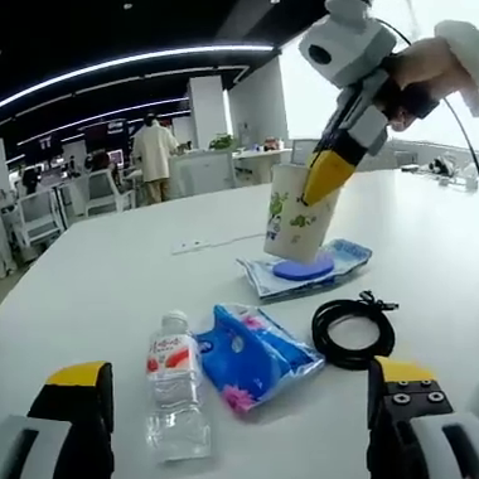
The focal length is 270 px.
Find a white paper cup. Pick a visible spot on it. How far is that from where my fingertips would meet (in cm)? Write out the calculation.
Where the fingertips would meet: pixel (235, 349), depth ≈ 12.4 cm
White paper cup: pixel (298, 227), depth ≈ 22.7 cm
Ahead = object depth - fingertip depth = 22.7 - 12.4 = 10.3 cm
Right of the fingertips ≈ 5.3 cm
Down from the fingertips ≈ -6.7 cm
Distance = √(ahead² + right² + down²) = √(10.3² + 5.3² + (-6.7)²) = 13.4 cm
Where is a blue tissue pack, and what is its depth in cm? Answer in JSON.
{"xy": [348, 255], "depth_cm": 44.6}
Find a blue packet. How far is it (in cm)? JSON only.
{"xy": [252, 357], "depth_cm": 25.8}
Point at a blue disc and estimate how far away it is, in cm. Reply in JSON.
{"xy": [295, 271], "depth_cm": 41.8}
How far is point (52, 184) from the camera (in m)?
2.77
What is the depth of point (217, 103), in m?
5.51
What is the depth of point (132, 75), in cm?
430.0
